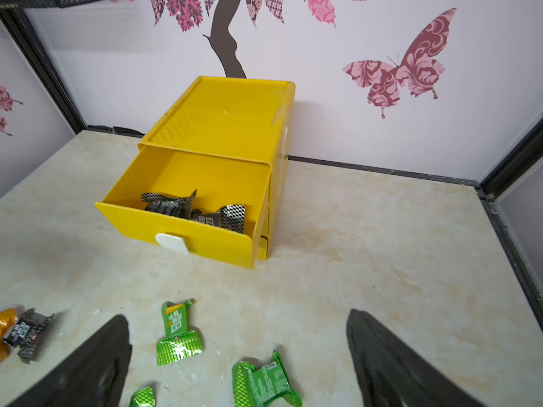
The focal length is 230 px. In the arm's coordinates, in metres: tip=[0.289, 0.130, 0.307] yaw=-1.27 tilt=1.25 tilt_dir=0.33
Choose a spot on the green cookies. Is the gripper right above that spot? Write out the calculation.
Green cookies: pixel (262, 382)
Spot straight below the gripper: (258, 404)
Error right in the picture ≈ 0.006 m
Error up in the picture ≈ 0.020 m
Picture right, in the arm's axes = (cos(yaw), sin(yaw)) = (cos(-1.27), sin(-1.27)) = (0.296, -0.955)
Picture up, in the arm's axes = (-sin(yaw), cos(yaw)) = (0.955, 0.296)
Move = error right × picture right + error up × picture up = 0.006 × (0.296, -0.955) + 0.020 × (0.955, 0.296) = (0.021, 0.000) m
Goal = tip + move = (0.289, 0.130) + (0.021, 0.000) = (0.310, 0.130) m
Length of the move = √(0.021² + 0.000²) = 0.021 m
Lined up (within 0.02 m)? 0.021 ≥ 0.02, so no
